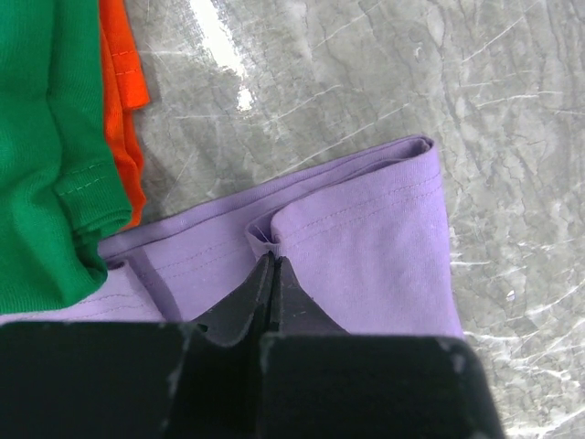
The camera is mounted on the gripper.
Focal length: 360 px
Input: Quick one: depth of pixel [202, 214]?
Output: About 16.0 cm.
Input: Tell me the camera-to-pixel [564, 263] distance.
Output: About 22.4 cm.
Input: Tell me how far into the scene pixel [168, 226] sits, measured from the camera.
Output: About 15.7 cm.
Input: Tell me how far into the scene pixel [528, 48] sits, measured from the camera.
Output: About 17.1 cm.
